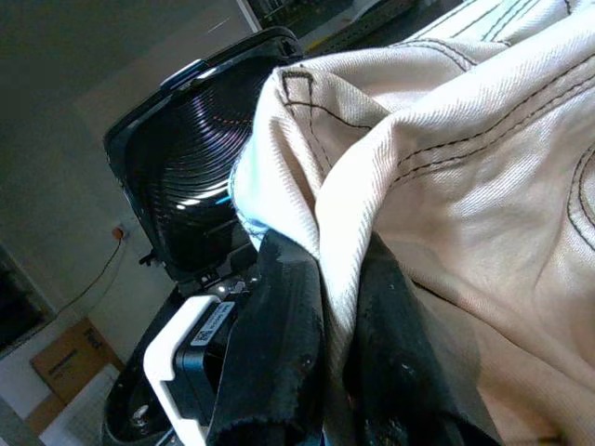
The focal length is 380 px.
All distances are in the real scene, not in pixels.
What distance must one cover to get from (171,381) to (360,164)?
0.096 metres

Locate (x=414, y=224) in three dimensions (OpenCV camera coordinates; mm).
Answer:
(32, 2, 102)

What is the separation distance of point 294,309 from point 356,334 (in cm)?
1.2

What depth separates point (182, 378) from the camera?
0.121 metres

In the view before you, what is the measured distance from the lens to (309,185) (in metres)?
0.084

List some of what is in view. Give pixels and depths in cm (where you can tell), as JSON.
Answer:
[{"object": "raised machine lid", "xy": [191, 195], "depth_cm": 76.2}, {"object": "denim", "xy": [390, 185]}]

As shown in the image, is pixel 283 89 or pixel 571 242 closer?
pixel 283 89

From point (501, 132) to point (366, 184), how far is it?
49 mm

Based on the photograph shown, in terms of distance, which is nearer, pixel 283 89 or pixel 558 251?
pixel 283 89

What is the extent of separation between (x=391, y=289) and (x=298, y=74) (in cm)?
5.4

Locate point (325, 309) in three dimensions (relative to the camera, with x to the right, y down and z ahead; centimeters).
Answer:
(0.5, 1.7, 7.0)

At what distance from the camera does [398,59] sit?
10.2 centimetres

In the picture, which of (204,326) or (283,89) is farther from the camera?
(204,326)

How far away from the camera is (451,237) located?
0.105 metres

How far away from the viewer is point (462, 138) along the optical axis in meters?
0.100

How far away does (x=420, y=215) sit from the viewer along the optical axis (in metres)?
0.102

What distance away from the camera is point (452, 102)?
88mm

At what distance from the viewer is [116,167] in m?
0.741
